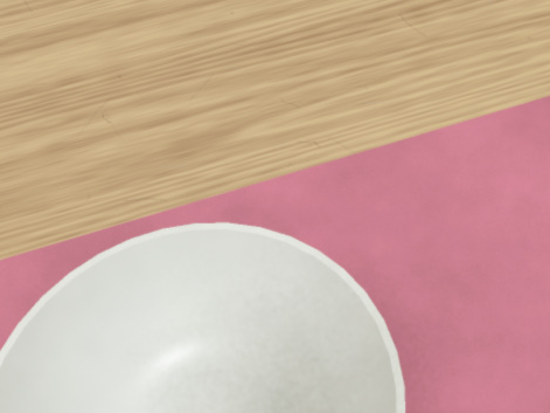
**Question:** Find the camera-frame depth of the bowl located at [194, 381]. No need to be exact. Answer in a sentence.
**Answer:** The camera sees the bowl located at [194, 381] at a depth of 32 cm.

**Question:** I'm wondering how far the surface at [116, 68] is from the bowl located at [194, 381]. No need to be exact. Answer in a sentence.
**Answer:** The 3D distance between the bowl located at [194, 381] and the surface at [116, 68] comes to 20 cm.

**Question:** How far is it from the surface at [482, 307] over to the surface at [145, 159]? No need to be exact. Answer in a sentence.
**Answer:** The distance separating the surface at [482, 307] and the surface at [145, 159] is roughly 19 cm.

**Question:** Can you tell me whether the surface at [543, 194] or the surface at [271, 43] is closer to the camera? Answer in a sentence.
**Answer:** Between the surface at [543, 194] and the surface at [271, 43], the lens is nearest to the surface at [543, 194].

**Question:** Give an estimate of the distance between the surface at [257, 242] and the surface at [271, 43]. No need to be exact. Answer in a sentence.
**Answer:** The real-world distance between the surface at [257, 242] and the surface at [271, 43] is approximately 16 cm.

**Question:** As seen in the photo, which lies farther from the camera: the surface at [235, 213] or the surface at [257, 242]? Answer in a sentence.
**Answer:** Of the two, the surface at [235, 213] and the surface at [257, 242], the farther is the surface at [235, 213].

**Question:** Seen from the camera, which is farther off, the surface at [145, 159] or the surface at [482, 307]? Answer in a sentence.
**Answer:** Of the two, the surface at [145, 159] and the surface at [482, 307], the farther is the surface at [145, 159].

